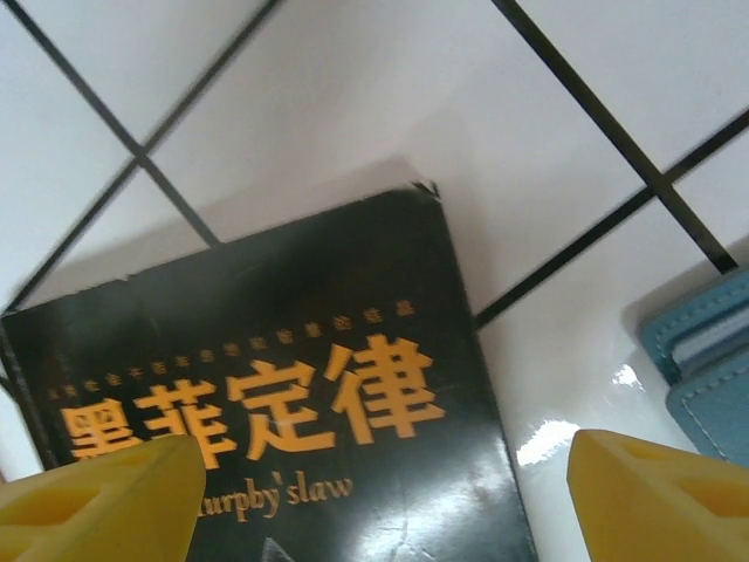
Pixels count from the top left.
Question: Left or right of the claw is the dark book at column 269, row 386?
a: left
b: right
Answer: a

Question: gripper pushed 20 millimeters where it points... still short of the dark book at column 269, row 386?
a: No
b: Yes
Answer: b

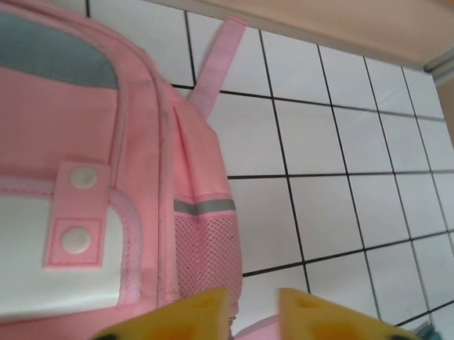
Question: Left or right of the claw is the pink strap at column 215, row 66?
a: left
b: right
Answer: a

Question: gripper pushed 200 millimeters where it points... still short of the pink strap at column 215, row 66?
a: No
b: Yes
Answer: b

